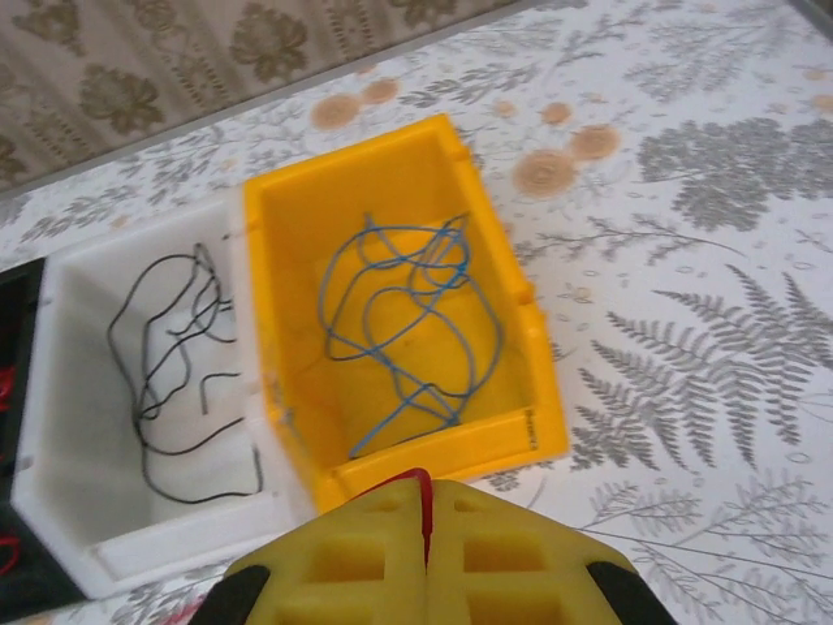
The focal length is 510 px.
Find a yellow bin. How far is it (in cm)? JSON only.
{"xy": [411, 176], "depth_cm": 29.2}
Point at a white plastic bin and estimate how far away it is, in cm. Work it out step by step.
Pixel: (117, 534)
Endpoints: (102, 237), (176, 571)
Span in pixels = √((176 − 102)² + (571 − 237)²) = 342 px
Real span ≈ 18.2 cm
Depth = focal length × real span / span in pixels = 510 × 18.2 / 342 = 27.1 cm
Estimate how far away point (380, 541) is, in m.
0.071
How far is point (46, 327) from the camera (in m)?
0.264
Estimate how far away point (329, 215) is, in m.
0.302
